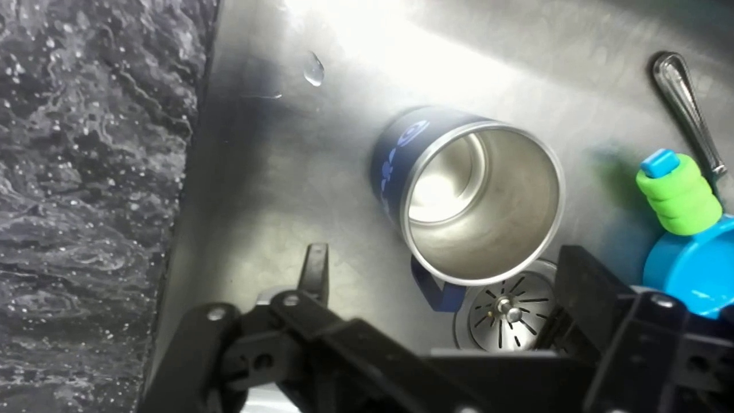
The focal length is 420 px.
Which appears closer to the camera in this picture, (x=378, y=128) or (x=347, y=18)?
(x=347, y=18)

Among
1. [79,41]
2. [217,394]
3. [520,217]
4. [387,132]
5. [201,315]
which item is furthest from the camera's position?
[387,132]

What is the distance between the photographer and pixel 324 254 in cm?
14.6

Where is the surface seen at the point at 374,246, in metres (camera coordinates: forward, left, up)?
(0.319, -0.006, -0.029)

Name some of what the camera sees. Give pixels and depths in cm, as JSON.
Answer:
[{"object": "dark blue mug", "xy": [395, 167], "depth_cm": 23.1}, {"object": "metal utensil", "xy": [682, 103], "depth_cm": 30.7}, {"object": "steel sink", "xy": [246, 253], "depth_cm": 30.4}]

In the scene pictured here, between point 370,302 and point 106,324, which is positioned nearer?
point 106,324

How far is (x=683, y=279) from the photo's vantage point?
1.147ft

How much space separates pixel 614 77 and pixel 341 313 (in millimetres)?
266

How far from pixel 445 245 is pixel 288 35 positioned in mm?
169

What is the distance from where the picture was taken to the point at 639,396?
7.3 centimetres

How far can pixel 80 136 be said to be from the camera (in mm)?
143

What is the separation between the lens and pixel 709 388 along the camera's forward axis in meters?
0.114

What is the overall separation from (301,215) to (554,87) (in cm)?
20.1

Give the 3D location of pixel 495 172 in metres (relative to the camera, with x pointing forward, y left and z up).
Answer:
(0.283, -0.086, 0.024)

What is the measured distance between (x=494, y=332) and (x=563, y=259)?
224mm

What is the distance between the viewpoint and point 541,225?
23.0cm

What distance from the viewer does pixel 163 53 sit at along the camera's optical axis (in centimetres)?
14.0

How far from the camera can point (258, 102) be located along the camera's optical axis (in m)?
0.273
